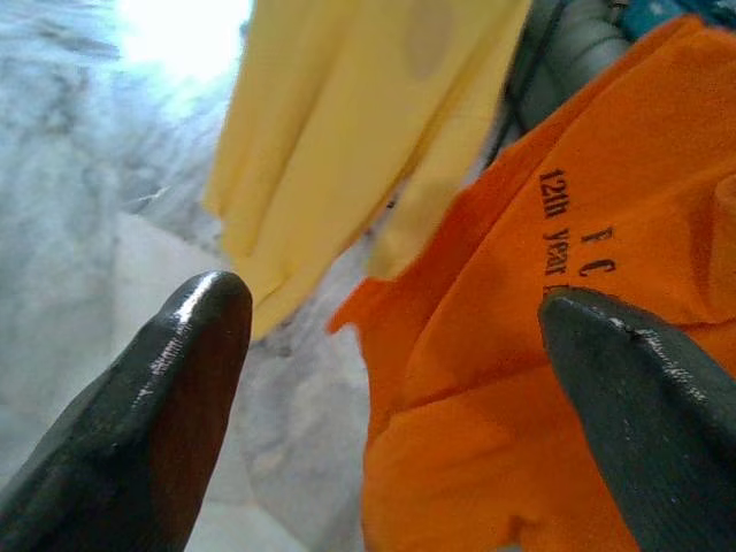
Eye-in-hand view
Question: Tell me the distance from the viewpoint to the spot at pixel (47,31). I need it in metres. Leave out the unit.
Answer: 1.049

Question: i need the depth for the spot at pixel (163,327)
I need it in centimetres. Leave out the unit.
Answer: 7.4

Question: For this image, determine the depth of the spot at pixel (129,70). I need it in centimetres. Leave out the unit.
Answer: 108.0

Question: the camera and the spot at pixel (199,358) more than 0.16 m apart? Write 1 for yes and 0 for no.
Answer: 0

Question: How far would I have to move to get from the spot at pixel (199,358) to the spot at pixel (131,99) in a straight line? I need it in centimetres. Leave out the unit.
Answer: 116.5

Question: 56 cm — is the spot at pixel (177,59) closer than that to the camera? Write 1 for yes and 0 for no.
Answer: 0

